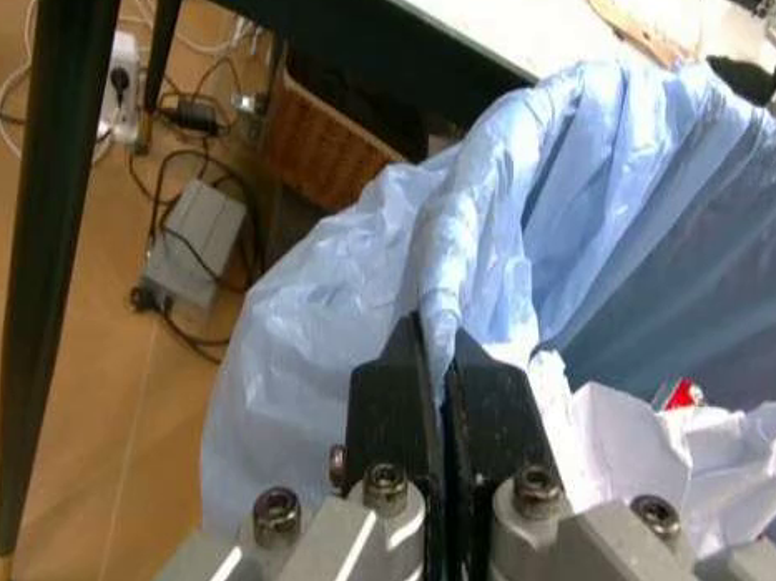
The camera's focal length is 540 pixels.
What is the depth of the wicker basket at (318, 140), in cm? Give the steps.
Real span ~ 17.1 cm
Edge pixels: (285, 181), (340, 113)
Span in pixels = sqrt((340 - 285)**2 + (181 - 113)**2) = 87 px
Distance from the camera = focal length * real span / span in pixels = 540 * 17.1 / 87 = 106.1 cm
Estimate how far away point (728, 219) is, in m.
0.22
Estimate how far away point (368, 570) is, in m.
0.08
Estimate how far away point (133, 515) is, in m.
0.85
